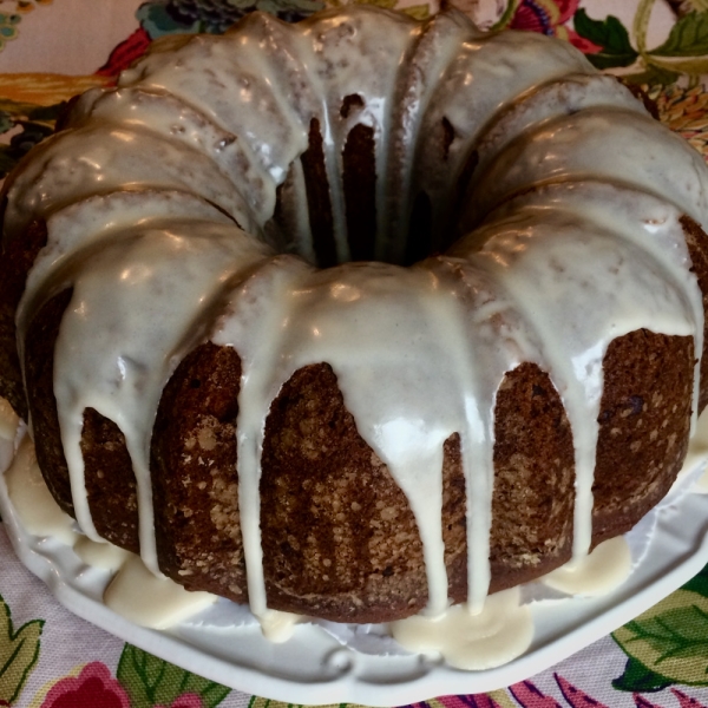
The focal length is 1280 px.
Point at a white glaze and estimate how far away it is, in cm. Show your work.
Location: (471, 633)
Endpoints: (397, 641), (532, 627)
Apparent size = sqrt((532 - 397)^2 + (641 - 627)^2) = 136 px
Physical size ≈ 3.9 cm
Depth = focal length * physical size / apparent size = 1280 * 3.9 / 136 = 36.7 cm
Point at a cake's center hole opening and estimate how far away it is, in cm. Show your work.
Location: (358, 198)
Endpoints: (280, 187), (452, 212)
Apparent size = sqrt((452 - 280)^2 + (212 - 187)^2) = 174 px
Physical size ≈ 6.3 cm
Depth = focal length * physical size / apparent size = 1280 * 6.3 / 174 = 46.3 cm
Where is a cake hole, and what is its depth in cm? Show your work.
Location: (319, 198)
Endpoints: (310, 120), (326, 267)
Apparent size = sqrt((326 - 310)^2 + (267 - 120)^2) = 148 px
Physical size ≈ 5.3 cm
Depth = focal length * physical size / apparent size = 1280 * 5.3 / 148 = 45.8 cm
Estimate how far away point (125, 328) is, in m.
0.347
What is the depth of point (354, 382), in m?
0.336
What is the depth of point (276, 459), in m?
0.342
